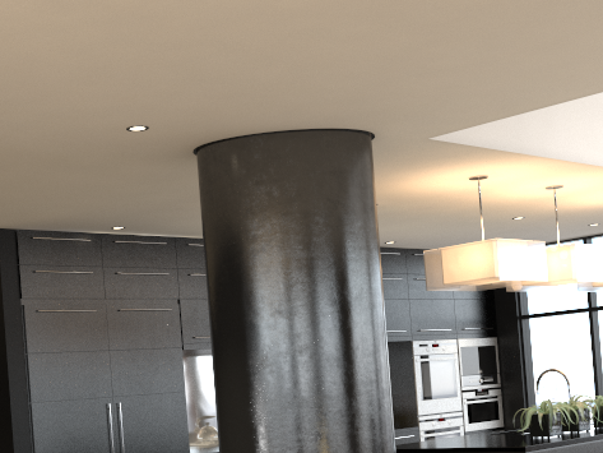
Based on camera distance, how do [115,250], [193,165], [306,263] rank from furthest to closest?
[115,250] > [193,165] > [306,263]

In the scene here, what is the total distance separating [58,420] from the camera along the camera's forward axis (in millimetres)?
7692

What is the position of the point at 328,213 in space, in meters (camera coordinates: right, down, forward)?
(0.13, -0.06, 5.54)

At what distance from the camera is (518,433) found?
8.10m

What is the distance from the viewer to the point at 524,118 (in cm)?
676

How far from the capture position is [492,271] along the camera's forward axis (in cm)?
690

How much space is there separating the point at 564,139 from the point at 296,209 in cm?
227

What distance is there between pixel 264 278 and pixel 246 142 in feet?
2.20

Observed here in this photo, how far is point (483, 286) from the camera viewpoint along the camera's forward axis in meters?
7.58

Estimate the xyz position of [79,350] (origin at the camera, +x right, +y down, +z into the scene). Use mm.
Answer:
(-1584, 875, 7929)

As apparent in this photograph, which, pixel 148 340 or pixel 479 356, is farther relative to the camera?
pixel 479 356

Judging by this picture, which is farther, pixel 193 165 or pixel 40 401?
pixel 40 401

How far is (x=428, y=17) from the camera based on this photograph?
405 cm

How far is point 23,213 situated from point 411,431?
4798 mm

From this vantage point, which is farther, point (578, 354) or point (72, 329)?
point (578, 354)

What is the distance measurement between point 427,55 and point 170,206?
10.5 feet

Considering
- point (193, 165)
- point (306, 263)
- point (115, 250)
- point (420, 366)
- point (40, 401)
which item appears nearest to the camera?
point (306, 263)

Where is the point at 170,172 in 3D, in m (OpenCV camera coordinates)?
(-0.73, -0.29, 6.31)

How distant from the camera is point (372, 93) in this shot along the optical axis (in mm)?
5014

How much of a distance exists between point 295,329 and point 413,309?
5.49m

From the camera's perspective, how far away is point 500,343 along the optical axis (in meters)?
11.7

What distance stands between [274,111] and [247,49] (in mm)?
967

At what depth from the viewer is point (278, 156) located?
5.54 meters
